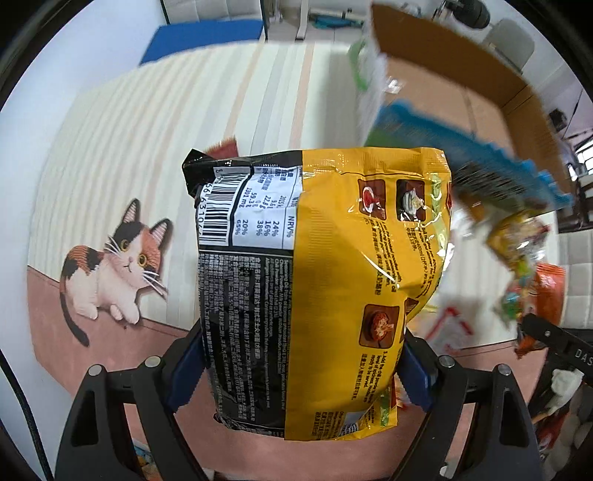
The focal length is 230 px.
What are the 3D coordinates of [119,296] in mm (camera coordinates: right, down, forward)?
(-246, 63, 241)

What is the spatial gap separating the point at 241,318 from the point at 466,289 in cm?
29.0

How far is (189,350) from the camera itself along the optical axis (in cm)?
7.6

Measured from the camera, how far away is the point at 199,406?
228 millimetres

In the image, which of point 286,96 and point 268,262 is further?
point 286,96

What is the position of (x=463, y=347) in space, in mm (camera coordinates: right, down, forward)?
(225, 132, 229)

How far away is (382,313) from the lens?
0.073m

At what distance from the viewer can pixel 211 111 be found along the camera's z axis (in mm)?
263

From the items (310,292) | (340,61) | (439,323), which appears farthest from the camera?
(340,61)

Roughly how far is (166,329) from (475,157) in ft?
1.284

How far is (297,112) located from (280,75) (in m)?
0.086

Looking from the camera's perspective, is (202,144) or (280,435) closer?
(280,435)

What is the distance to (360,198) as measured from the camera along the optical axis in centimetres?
8.4

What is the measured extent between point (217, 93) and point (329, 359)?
36.2 centimetres

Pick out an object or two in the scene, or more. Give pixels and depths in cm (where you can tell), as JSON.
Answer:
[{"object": "open cardboard box", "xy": [463, 85]}, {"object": "small red sachet", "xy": [222, 146], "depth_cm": 25.7}, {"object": "striped table mat", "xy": [148, 155], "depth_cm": 25.8}]

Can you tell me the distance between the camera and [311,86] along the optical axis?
0.266 m

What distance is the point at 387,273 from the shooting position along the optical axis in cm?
7.1

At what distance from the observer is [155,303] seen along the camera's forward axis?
0.240 meters
